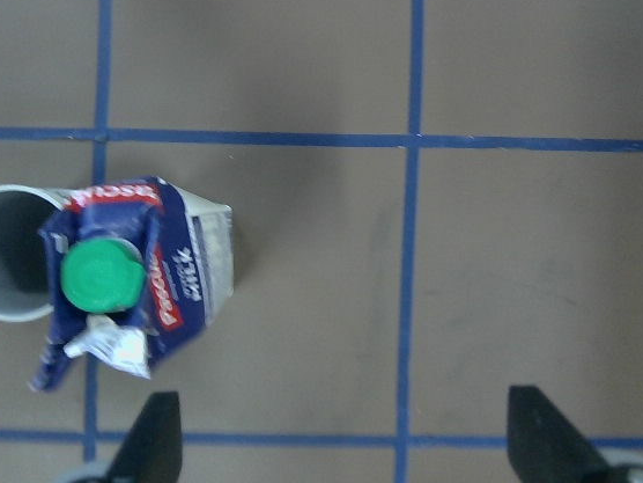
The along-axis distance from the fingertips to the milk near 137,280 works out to 66 millimetres.
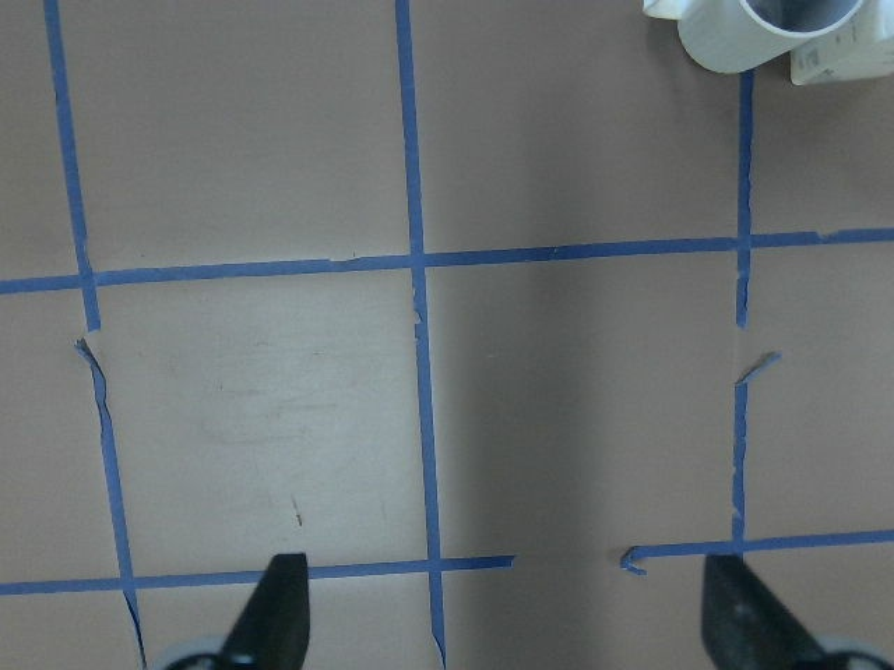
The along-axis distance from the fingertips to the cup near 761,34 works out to 236 millimetres.
